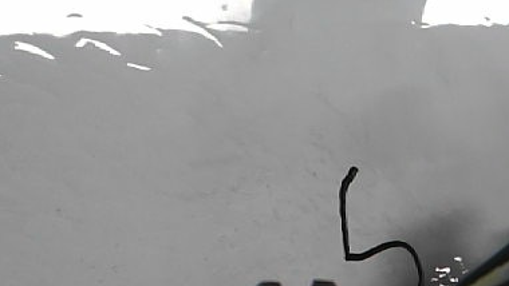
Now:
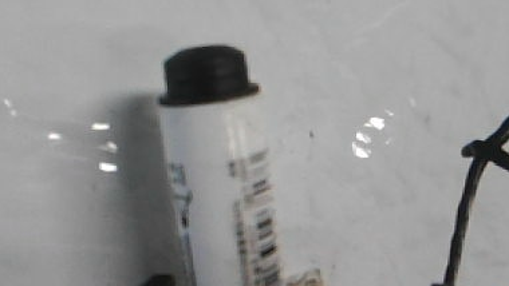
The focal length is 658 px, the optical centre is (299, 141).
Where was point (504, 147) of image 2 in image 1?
[348, 177]
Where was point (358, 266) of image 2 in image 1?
[303, 231]
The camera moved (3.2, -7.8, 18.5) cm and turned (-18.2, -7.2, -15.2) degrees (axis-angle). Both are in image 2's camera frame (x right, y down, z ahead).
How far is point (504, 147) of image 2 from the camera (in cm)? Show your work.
Same point in image 1: (348, 177)
Lens distortion: small
Corrected for the turn = (348, 177) rotated by (18.2, 7.2, 15.2) degrees = (452, -11)
Shift in y = -11 − 147 = -158 px
Pixels from centre = -11 − 141 = -152 px
Depth = (focal length × move down − pixels from centre × move ahead) ÷ shift = (658 × (-7.8) − (-152) × 18.5) ÷ (-158) = (-5132.4 − (-2812)) ÷ (-158) = -2320.4 ÷ (-158) = 14.7 cm
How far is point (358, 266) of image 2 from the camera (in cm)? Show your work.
Same point in image 1: (303, 231)
Lens distortion: small
Corrected for the turn = (303, 231) rotated by (18.2, 7.2, 15.2) degrees = (390, 31)
Shift in y = 31 − 266 = -235 px
Pixels from centre = 31 − 141 = -110 px
Depth = (focal length × move down − pixels from centre × move ahead) ÷ shift = (658 × (-7.8) − (-110) × 18.5) ÷ (-235) = (-5132.4 − (-2035)) ÷ (-235) = -3097.4 ÷ (-235) = 13.2 cm
